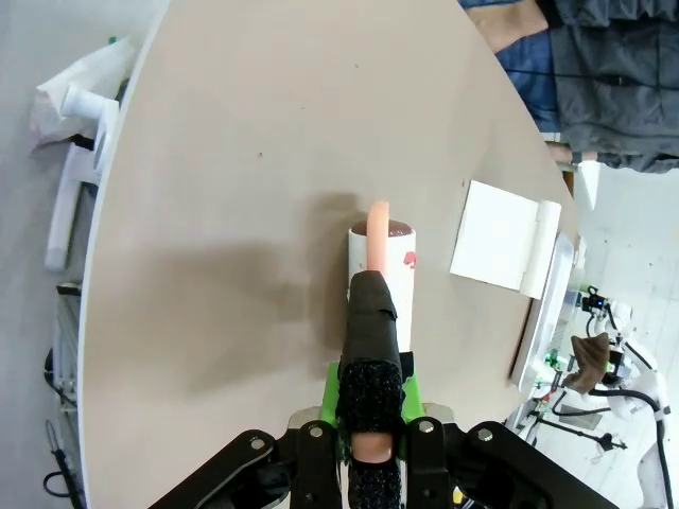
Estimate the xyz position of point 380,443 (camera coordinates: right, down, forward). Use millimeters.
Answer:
(12, 55, 107)

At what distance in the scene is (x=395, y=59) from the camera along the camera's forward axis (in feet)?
0.870

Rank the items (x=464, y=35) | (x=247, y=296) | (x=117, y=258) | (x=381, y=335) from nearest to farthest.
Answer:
(x=381, y=335) < (x=117, y=258) < (x=247, y=296) < (x=464, y=35)

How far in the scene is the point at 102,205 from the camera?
0.482 feet

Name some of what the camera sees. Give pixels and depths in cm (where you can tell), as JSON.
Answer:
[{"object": "table", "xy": [234, 191], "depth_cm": 19.6}, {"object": "lint roller", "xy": [384, 266]}]

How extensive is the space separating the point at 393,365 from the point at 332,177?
15.5 centimetres

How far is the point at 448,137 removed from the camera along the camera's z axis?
1.124ft

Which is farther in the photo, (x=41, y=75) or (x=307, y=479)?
(x=41, y=75)

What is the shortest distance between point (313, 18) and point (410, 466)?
0.767 feet

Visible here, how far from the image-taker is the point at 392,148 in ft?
0.936

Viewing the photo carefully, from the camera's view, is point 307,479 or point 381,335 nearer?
point 307,479

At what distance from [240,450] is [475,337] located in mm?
474

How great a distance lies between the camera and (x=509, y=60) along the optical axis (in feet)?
1.775

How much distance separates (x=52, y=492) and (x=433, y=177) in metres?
1.238

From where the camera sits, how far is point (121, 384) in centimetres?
16.8

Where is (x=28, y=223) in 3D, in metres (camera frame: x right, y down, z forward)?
(-0.733, -0.086, 0.693)

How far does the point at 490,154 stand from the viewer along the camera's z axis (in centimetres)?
42.2

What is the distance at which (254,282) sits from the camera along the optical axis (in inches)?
8.59
